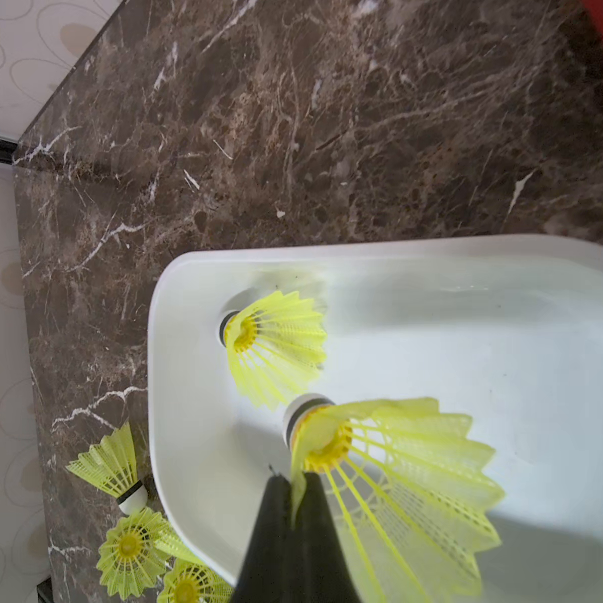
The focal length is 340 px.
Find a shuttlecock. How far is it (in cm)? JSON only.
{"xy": [106, 468], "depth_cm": 33.0}
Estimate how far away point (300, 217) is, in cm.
22.1
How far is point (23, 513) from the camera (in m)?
0.594
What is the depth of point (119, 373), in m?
0.381
